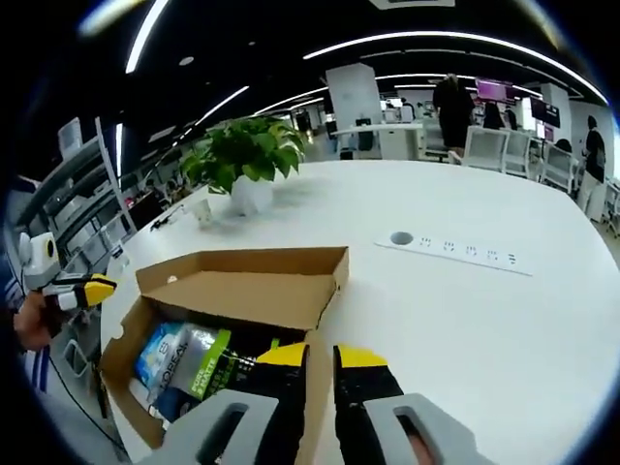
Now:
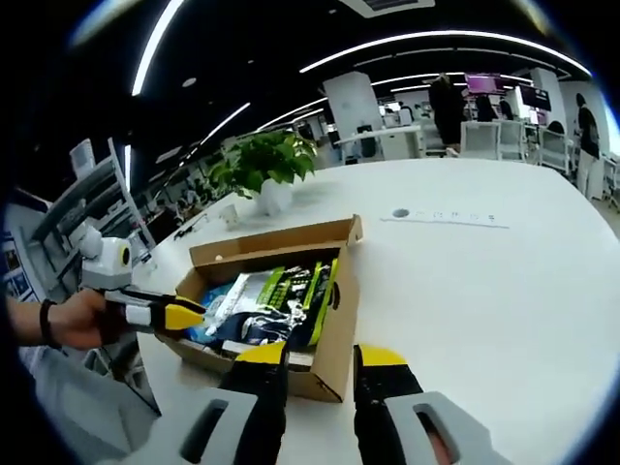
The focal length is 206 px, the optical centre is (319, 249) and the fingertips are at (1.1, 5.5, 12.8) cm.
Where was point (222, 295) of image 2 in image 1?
[171, 335]
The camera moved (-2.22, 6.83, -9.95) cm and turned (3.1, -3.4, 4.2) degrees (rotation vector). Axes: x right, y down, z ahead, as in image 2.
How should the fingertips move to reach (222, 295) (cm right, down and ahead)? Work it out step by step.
Same point in image 1: (171, 335)
Lens distortion: too large to triangulate
Depth by eye ≈ 32.4 cm
Right of the camera ≈ -17.0 cm
Down from the camera ≈ 8.2 cm
Offset = (right, down, depth) - fingertips = (-17.0, 8.2, 32.4) - (1.1, 5.5, 12.8) = (-18.1, 2.7, 19.6) cm
Between the fingers? no
